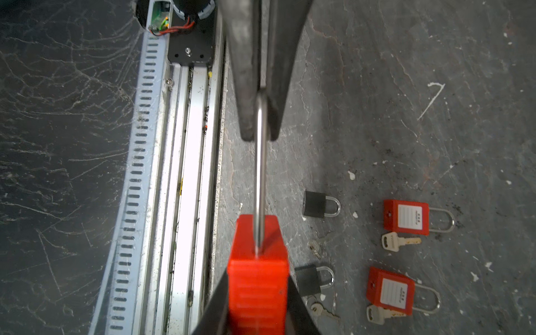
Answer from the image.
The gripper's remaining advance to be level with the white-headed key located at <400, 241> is 0.123 metres.
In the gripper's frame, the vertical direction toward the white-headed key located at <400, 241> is down.
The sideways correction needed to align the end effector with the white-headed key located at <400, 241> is 0.199 metres right.
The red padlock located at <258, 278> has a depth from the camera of 0.064 metres.
